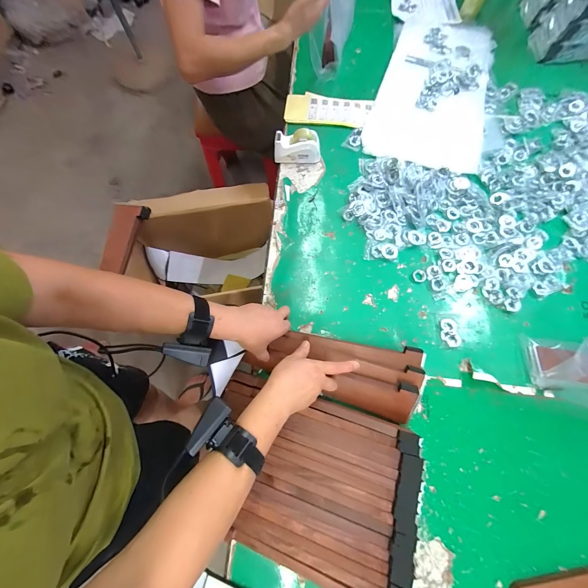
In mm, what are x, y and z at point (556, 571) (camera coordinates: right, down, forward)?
(442, 468, 440)

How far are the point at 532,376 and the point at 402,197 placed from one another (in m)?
0.459

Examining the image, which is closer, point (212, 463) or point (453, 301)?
point (212, 463)

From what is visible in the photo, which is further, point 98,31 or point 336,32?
point 98,31

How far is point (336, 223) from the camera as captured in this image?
0.636 m

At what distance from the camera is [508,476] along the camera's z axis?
18.95 inches

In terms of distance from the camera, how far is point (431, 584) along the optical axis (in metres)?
0.445

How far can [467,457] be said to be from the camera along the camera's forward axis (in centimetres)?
49.3

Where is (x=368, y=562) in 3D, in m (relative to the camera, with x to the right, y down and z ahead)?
(0.115, 0.414, 0.403)

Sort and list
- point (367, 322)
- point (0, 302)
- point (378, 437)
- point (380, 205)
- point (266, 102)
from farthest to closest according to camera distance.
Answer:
point (266, 102)
point (380, 205)
point (367, 322)
point (378, 437)
point (0, 302)

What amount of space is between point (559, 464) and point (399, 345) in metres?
0.344

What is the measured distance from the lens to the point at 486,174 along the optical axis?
0.654 metres

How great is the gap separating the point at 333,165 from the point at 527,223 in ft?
1.590

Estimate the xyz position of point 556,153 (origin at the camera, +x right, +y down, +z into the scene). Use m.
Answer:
(0.667, -0.356, 0.663)

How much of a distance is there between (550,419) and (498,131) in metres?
0.707

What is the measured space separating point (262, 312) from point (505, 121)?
0.841 meters

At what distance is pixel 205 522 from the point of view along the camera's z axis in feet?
0.880

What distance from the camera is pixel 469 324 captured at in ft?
1.828

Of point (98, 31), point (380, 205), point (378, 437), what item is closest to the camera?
point (378, 437)

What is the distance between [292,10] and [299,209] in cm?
40.6

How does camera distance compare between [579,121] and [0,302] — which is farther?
[579,121]

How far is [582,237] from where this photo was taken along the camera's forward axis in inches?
23.64

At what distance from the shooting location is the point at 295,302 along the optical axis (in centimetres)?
57.9
